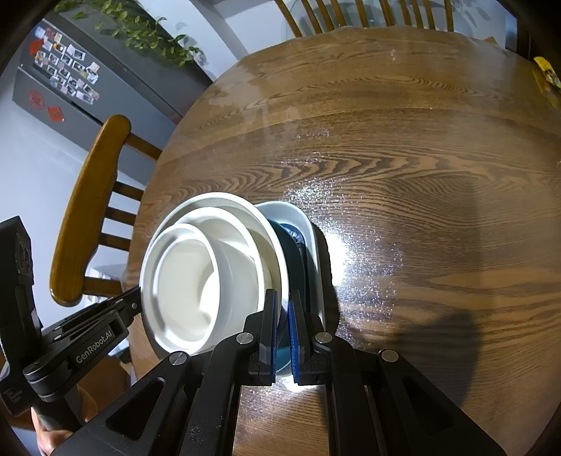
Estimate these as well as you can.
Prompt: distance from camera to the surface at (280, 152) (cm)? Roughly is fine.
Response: 23

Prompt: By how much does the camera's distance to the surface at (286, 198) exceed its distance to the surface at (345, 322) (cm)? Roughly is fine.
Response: 5

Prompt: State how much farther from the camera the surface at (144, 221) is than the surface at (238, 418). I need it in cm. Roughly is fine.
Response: 16

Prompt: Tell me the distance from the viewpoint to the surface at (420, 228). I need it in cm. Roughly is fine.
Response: 15

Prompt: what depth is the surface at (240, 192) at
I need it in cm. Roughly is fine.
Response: 24

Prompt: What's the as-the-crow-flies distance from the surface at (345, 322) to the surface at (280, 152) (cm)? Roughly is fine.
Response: 19

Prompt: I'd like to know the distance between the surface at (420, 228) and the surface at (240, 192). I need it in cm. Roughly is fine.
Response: 19

